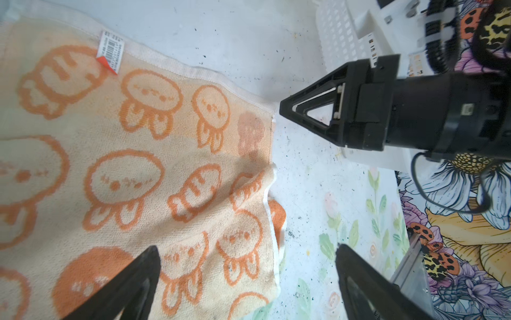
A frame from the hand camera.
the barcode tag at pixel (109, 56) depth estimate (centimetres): 15.4
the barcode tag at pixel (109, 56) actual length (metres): 0.030
